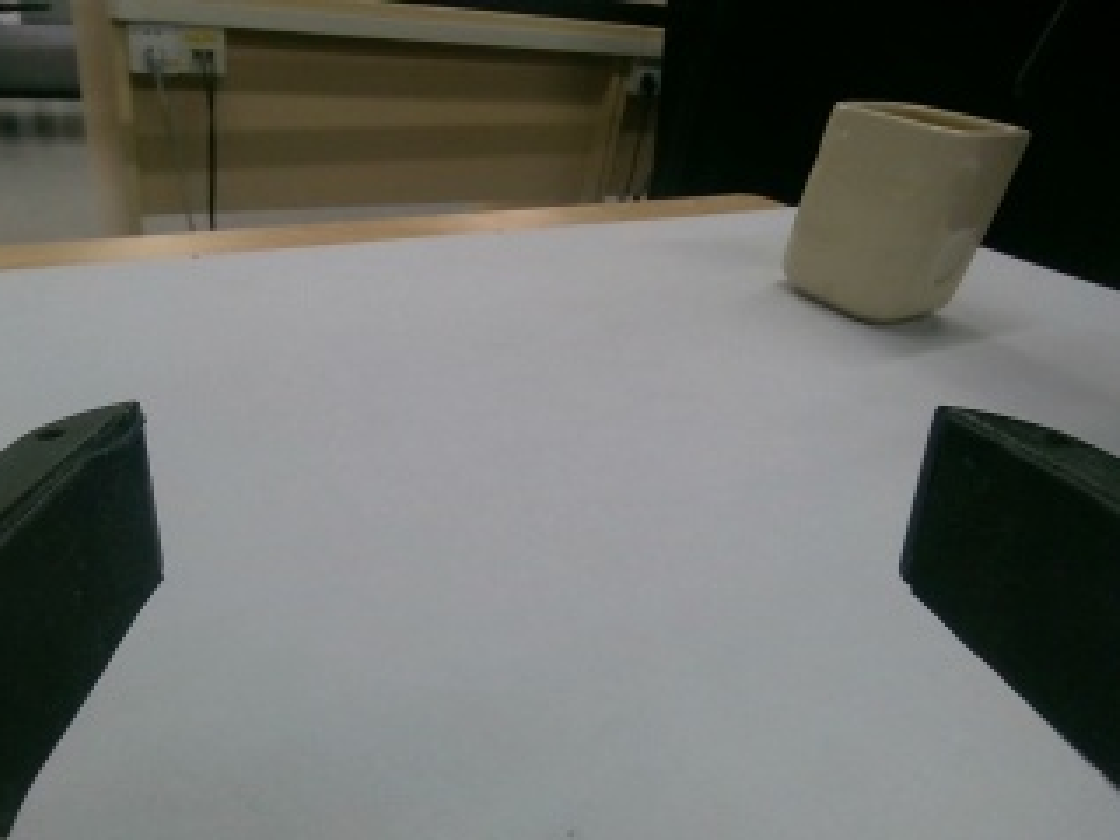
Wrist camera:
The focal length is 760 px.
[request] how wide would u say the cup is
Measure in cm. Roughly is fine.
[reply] approximately 10 centimetres
